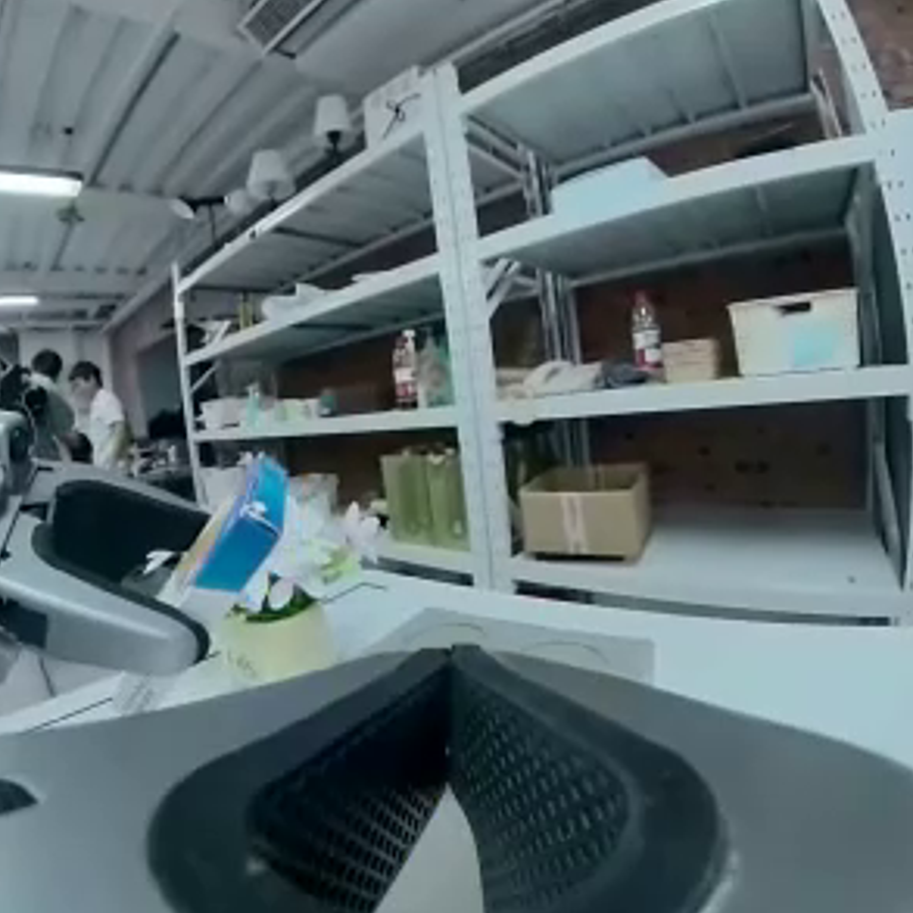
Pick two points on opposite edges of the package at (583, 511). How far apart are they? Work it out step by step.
Real size: about 29.9 cm
Opposite edges: (521, 511), (649, 511)
Size in the image = 649 - 521 = 128 px
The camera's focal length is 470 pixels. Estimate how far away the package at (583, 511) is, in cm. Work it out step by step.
Depth = focal length * real size / size in the image = 470 * 29.9 / 128 = 109.8 cm
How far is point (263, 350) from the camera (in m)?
2.320
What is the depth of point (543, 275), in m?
1.608
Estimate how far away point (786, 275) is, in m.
1.199
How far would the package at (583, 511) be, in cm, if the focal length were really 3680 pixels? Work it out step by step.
Depth = focal length * real size / size in the image = 3680 * 29.9 / 128 = 859.6 cm
